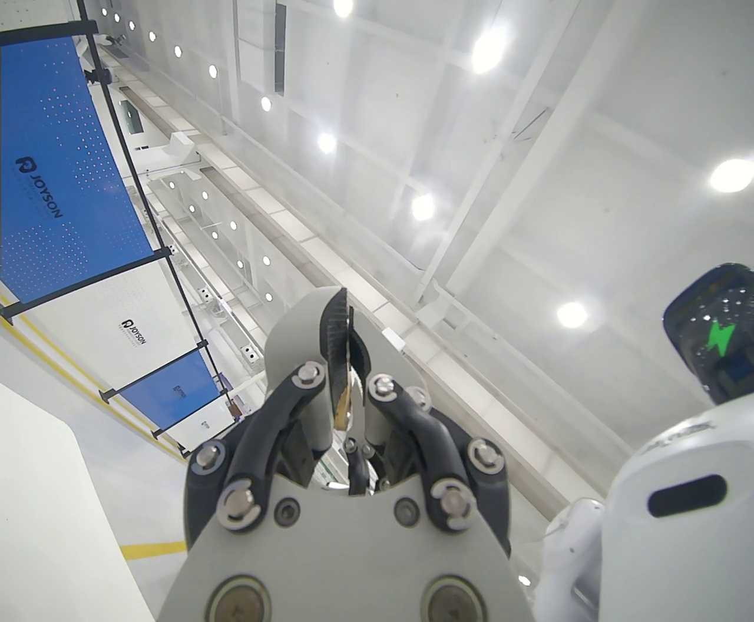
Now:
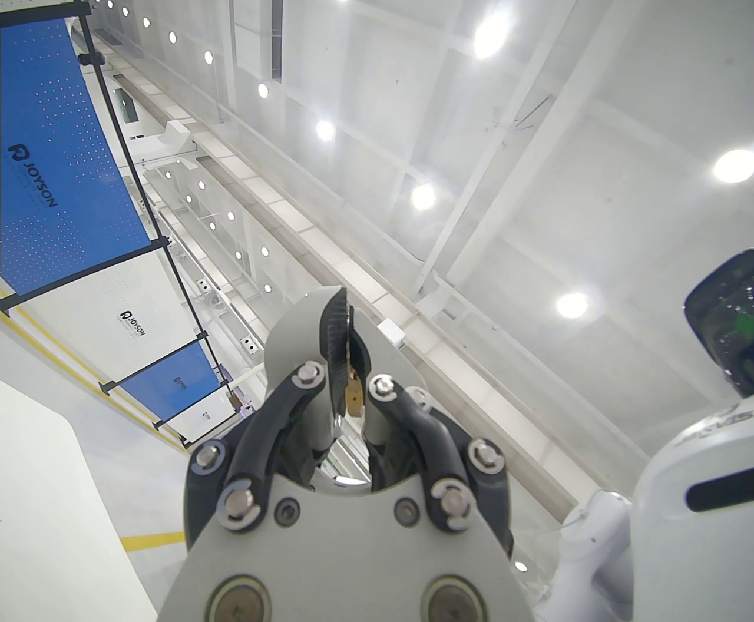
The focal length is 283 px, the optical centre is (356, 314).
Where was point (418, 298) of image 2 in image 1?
[418, 307]
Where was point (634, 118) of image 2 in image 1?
[630, 130]
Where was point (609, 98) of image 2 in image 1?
[605, 110]
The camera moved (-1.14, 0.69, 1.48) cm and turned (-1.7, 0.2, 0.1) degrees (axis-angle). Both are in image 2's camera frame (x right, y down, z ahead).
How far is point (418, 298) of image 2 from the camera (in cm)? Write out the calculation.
Same point in image 1: (418, 307)
Lens distortion: small
With the camera's turn undone = (418, 307) rotated by (1.7, -0.2, -0.1) degrees = (417, 298)
Disparity in x = 417 - 418 = -1 px, too small to triangulate
Depth ~ 477.9 cm
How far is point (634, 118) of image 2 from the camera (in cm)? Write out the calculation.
Same point in image 1: (630, 130)
Lens distortion: too large to triangulate
Depth ~ 216.0 cm
